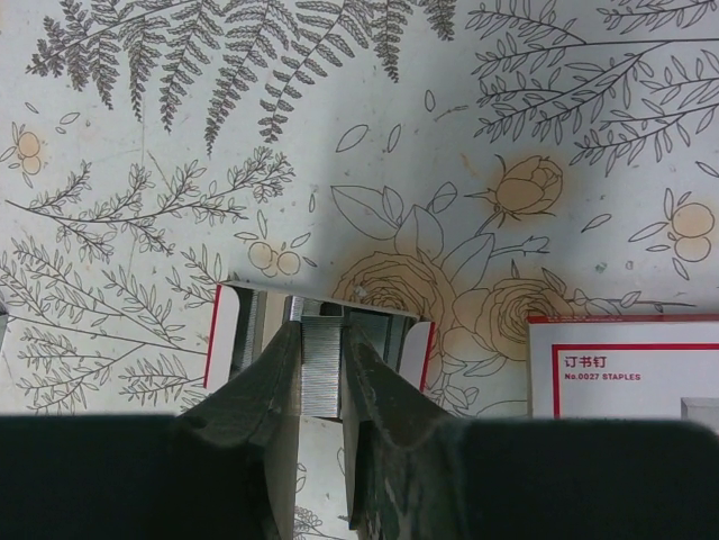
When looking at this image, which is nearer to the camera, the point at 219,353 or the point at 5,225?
the point at 219,353

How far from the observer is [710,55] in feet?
0.444

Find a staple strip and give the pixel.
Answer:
(324, 377)

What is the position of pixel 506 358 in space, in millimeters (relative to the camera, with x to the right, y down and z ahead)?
(45, 28, 154)

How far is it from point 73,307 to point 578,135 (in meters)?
0.187

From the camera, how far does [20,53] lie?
17.5 cm

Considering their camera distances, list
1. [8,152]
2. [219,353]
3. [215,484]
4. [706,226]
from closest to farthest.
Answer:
1. [215,484]
2. [706,226]
3. [219,353]
4. [8,152]

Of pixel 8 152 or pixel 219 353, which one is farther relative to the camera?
pixel 8 152

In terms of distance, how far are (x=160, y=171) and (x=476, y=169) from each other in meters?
0.109

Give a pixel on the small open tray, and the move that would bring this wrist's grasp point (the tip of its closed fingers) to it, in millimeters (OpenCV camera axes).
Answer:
(229, 321), offset (-31, -3, 10)

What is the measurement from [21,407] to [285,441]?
0.177 metres

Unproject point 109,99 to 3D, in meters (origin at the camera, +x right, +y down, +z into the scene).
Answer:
(-0.091, -0.062, 0.170)

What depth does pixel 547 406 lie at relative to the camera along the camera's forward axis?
14.2cm

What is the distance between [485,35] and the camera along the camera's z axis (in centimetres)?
14.5

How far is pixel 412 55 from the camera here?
14.9cm

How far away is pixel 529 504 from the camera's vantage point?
0.031 metres

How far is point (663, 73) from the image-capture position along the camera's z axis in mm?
138

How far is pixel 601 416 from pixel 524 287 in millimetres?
41

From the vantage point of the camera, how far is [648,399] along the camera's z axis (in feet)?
0.448
